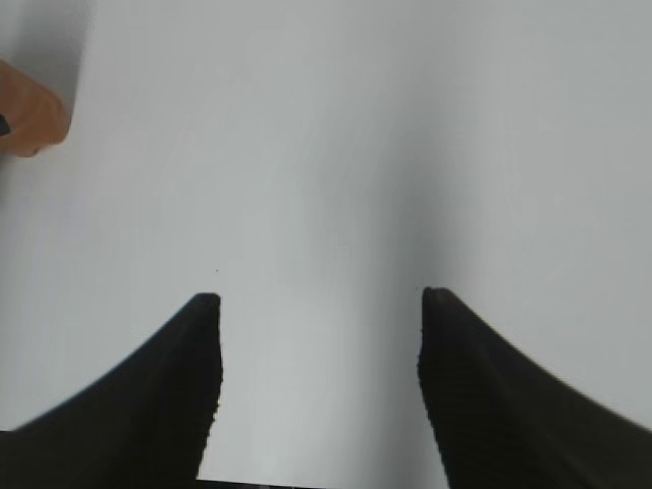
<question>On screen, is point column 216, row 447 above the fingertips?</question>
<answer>no</answer>
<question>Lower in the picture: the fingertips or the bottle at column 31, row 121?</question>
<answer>the fingertips</answer>
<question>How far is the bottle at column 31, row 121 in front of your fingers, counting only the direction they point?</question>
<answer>28.7 cm</answer>
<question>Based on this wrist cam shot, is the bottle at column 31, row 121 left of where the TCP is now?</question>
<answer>yes</answer>
